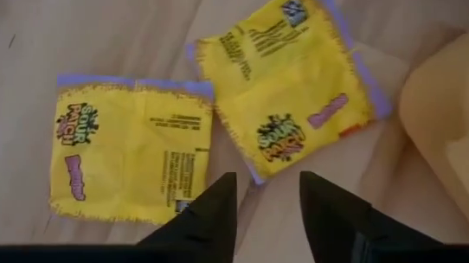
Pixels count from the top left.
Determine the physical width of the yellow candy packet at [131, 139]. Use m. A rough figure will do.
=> 0.08 m
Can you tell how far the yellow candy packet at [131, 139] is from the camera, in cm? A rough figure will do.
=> 14 cm
